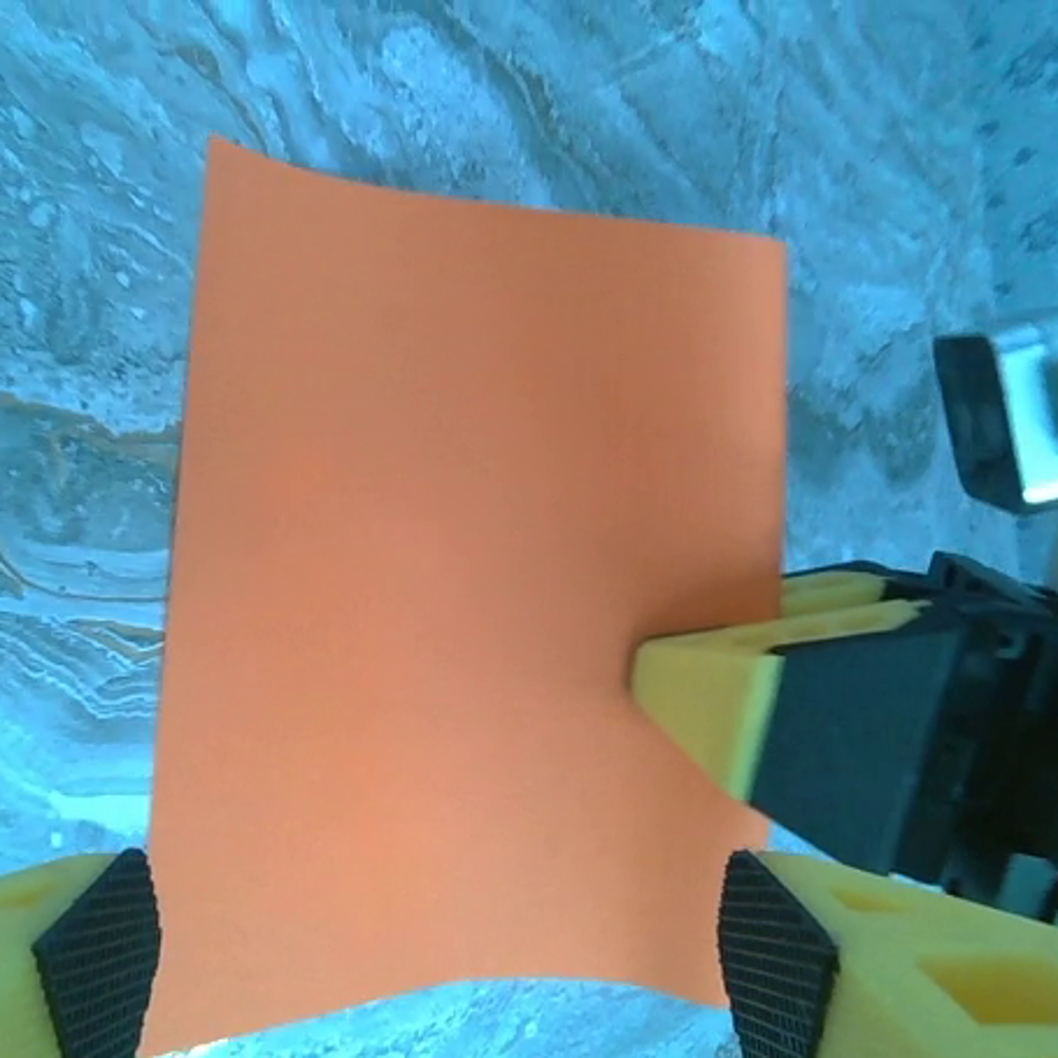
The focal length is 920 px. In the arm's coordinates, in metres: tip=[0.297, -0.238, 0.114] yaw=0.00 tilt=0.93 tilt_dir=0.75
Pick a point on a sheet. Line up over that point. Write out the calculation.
Sheet: at (449, 584)
Going straight down, the gripper lands at: (50, 806)
Gap right in the image ≈ 0.088 m
Gap up in the image ≈ 0.046 m
Image right, in the arm's axes = (cos(yaw), sin(yaw)) = (cos(0.00), sin(0.00)) = (1.000, 0.000)
Image up, in the arm's axes = (-sin(yaw), cos(yaw)) = (0.000, 1.000)
Move = gap right × image right + gap up × image up = 0.088 × (1.000, 0.000) + 0.046 × (0.000, 1.000) = (0.088, 0.046) m
New position = tip + move = (0.297, -0.238) + (0.088, 0.046) = (0.385, -0.192) m
Distance to move = √(0.088² + 0.046²) = 0.099 m
Lined up before the move (within 0.02 m)? 0.099 ≥ 0.02, so no
